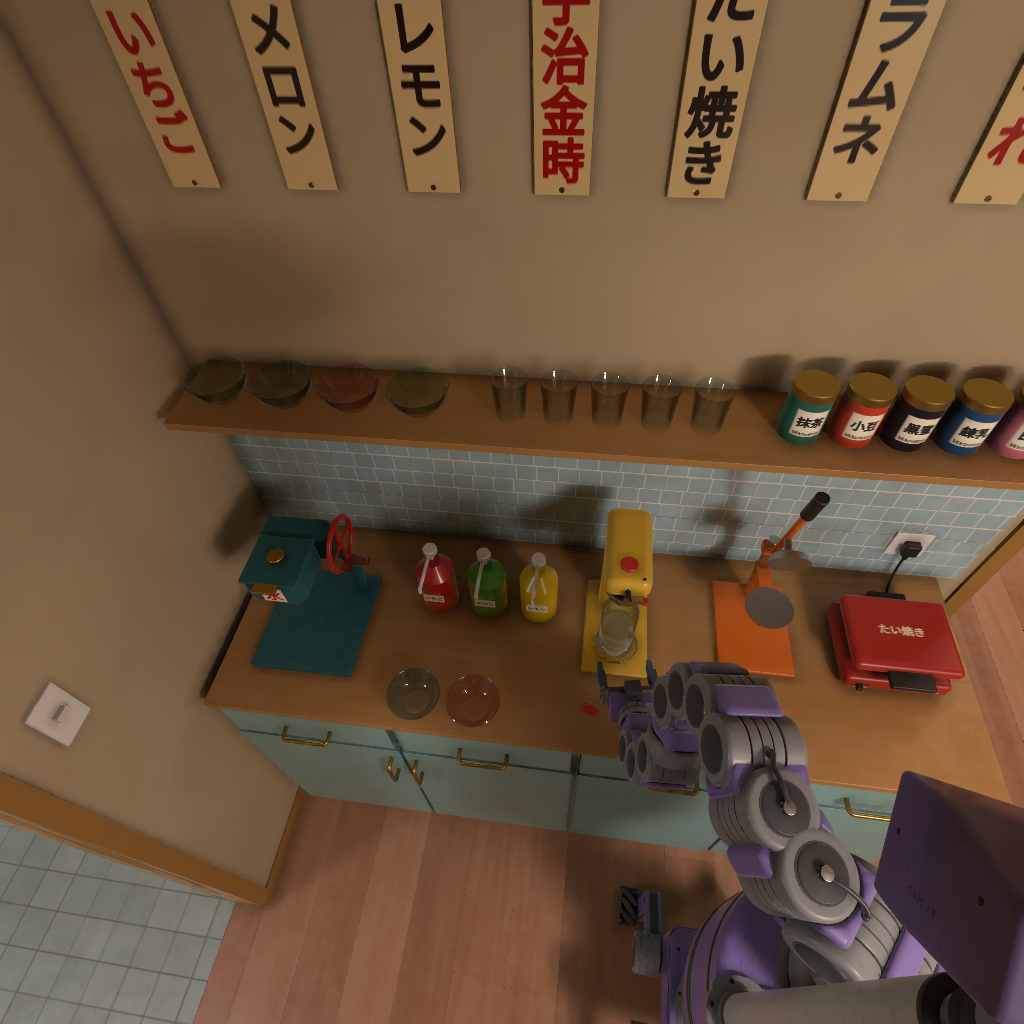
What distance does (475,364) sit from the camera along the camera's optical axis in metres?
1.24

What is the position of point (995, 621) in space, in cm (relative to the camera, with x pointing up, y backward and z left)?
(-42.6, -240.8, -187.9)

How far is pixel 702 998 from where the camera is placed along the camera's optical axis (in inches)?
34.59

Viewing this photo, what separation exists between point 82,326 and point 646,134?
966 mm

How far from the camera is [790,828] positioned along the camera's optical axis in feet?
2.22

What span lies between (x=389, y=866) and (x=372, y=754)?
0.65m

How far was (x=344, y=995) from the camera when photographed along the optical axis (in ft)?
5.80

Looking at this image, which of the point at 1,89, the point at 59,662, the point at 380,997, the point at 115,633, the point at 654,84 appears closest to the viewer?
the point at 654,84

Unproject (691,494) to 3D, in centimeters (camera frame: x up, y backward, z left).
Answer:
(4.1, -144.5, -41.9)

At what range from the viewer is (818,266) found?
989mm

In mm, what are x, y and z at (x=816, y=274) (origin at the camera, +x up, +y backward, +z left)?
(383, -999, -491)

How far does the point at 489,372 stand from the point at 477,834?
1.53 m

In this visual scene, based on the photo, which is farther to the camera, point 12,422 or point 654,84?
point 12,422

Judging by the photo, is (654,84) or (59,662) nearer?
(654,84)

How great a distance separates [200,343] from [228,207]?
34.0cm

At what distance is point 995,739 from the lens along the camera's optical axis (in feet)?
7.00

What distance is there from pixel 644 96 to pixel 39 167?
0.92m

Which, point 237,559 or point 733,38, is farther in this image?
point 237,559

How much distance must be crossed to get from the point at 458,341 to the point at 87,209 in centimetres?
65.8

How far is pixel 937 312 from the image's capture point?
1021 mm

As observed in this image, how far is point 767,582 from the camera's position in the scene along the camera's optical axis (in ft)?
4.58

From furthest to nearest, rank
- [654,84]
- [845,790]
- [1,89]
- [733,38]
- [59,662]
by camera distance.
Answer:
1. [845,790]
2. [59,662]
3. [1,89]
4. [654,84]
5. [733,38]

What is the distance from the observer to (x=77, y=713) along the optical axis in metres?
1.10
